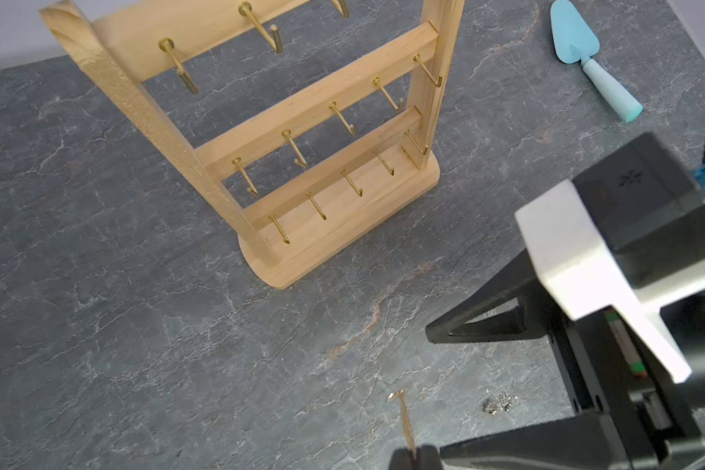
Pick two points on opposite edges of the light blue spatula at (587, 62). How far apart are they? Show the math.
True size ≈ 19.5 cm
Edges: (551, 8), (627, 122)
Size in the image = √((627 − 551)² + (122 − 8)²) = 137 px
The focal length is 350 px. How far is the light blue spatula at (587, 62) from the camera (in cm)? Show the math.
Depth = focal length × true size / size in the image = 350 × 19.5 / 137 = 49.8 cm
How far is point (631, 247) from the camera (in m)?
0.11
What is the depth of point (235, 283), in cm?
39.9
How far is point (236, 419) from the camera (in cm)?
36.4
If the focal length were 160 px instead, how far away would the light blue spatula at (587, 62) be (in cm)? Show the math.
Depth = focal length × true size / size in the image = 160 × 19.5 / 137 = 22.8 cm
